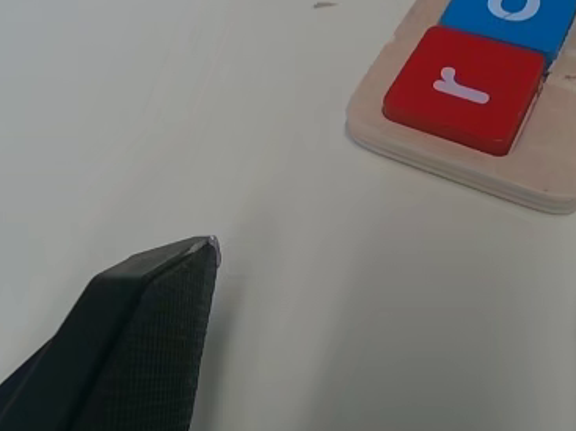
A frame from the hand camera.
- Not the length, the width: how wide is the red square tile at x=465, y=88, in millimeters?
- 32 mm
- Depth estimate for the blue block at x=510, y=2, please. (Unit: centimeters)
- 16.6 cm
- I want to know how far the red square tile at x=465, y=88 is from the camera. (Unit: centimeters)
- 14.9 cm
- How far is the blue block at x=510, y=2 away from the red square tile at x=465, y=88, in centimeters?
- 3.4 cm
